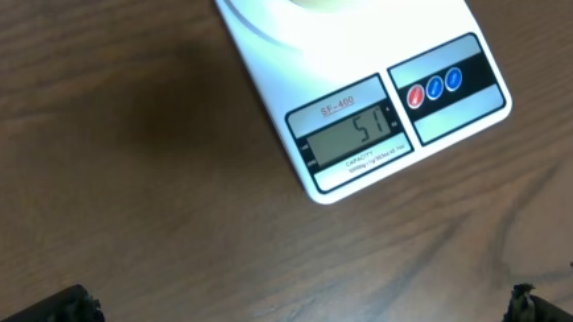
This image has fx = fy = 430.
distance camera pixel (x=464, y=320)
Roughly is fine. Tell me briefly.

267 millimeters or so.

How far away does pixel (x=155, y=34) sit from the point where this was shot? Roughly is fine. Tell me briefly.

Approximately 295 millimeters.

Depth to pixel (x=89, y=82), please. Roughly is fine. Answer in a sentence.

It's about 288 millimeters away.

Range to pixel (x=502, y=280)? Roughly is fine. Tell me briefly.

Depth: 272 millimeters.

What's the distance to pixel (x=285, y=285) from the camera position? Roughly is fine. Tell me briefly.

Approximately 268 millimeters.

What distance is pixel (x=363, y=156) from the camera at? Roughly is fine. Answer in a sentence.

I'd say 267 millimeters.

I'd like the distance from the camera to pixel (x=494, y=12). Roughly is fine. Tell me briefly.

307 millimeters from the camera.

